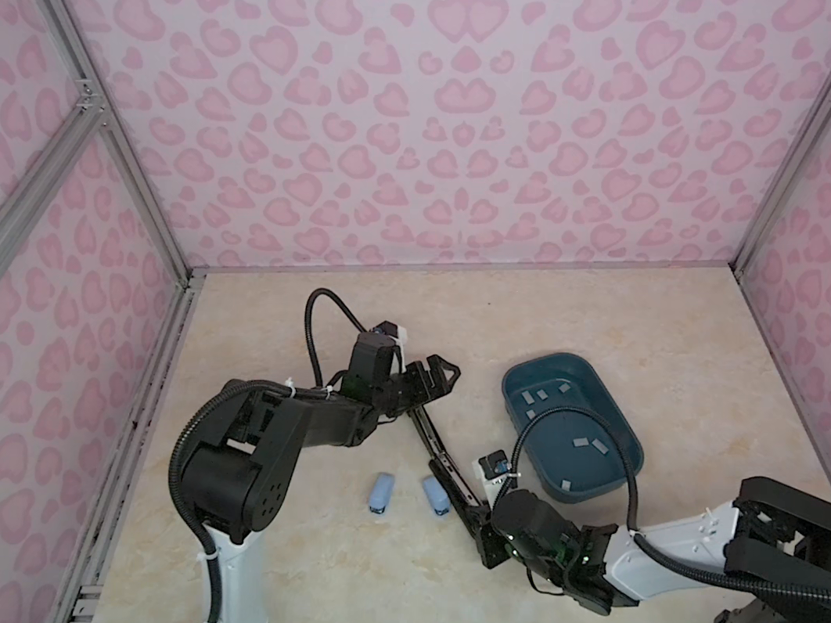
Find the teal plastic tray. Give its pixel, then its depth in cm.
(570, 451), 96.0 cm
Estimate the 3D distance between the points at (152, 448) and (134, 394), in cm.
16.4
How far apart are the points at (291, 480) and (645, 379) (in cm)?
71.2
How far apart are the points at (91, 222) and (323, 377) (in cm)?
49.7
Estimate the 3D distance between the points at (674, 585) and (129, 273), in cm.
101.9
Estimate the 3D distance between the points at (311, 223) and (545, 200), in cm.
46.8
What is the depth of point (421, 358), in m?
1.09
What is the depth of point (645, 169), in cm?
109.0
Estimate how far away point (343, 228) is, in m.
1.19
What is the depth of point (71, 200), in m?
0.92
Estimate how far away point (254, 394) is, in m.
0.60
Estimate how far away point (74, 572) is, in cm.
89.6
